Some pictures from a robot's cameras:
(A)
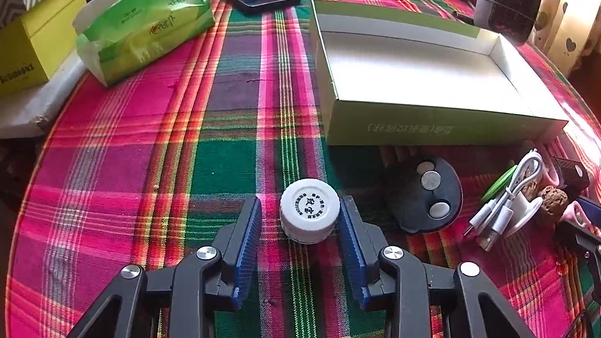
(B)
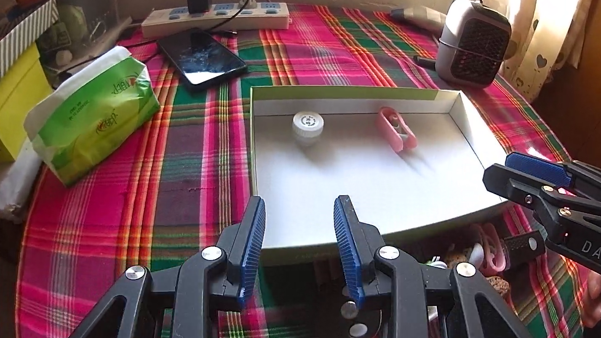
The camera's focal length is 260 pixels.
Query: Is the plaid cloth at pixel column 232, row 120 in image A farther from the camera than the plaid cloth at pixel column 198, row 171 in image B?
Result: no
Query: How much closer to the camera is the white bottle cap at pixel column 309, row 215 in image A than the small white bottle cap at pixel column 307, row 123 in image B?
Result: 113 millimetres
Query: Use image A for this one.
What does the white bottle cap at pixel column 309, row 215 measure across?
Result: 26 millimetres
